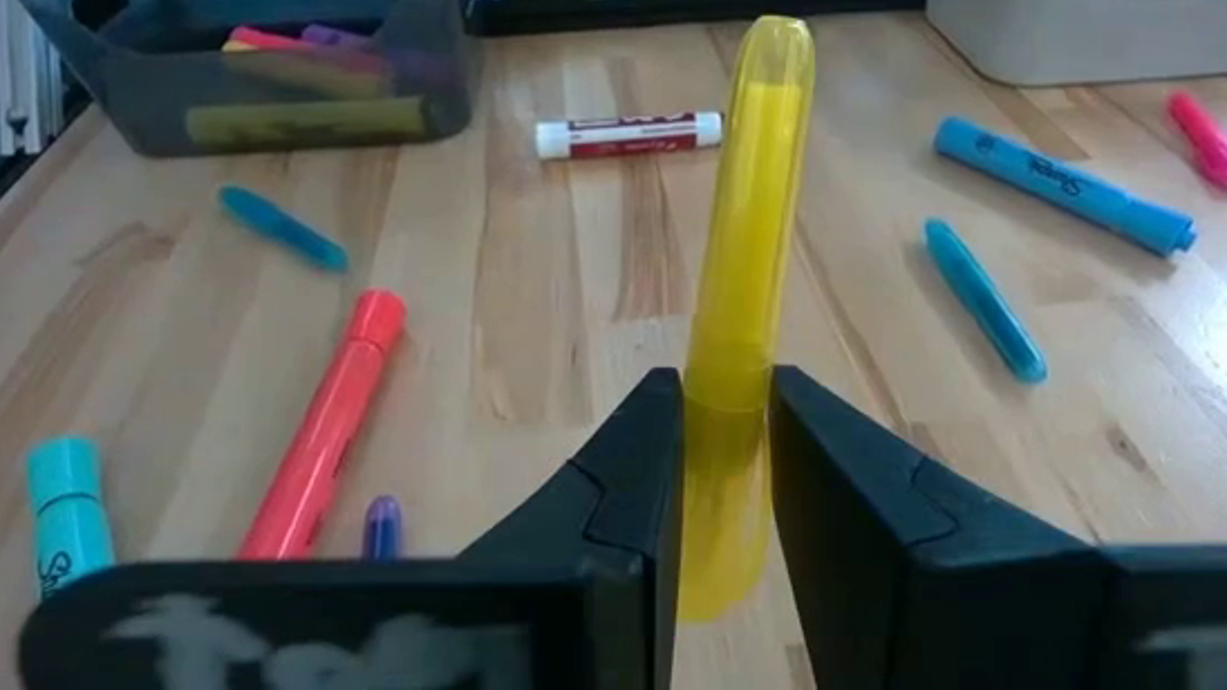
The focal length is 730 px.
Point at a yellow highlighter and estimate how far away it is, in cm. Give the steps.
Location: (757, 175)
Opposite edges: (711, 617), (769, 17)
Span in pixels = √((769 − 711)² + (617 − 17)²) = 603 px
Physical span ≈ 8.8 cm
Distance from the camera = focal length × physical span / span in pixels = 730 × 8.8 / 603 = 10.7 cm
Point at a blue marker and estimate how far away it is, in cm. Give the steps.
Location: (1143, 220)
Opposite edges: (936, 133), (1192, 242)
Span in pixels = √((1192 − 936)² + (242 − 133)²) = 278 px
Physical span ≈ 11.9 cm
Distance from the camera = focal length × physical span / span in pixels = 730 × 11.9 / 278 = 31.2 cm
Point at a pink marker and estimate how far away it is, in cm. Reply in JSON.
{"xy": [1216, 155], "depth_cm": 35.5}
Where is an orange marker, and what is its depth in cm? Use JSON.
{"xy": [281, 536], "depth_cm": 20.4}
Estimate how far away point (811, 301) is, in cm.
29.3
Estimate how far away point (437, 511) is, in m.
0.223
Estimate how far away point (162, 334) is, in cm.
28.0
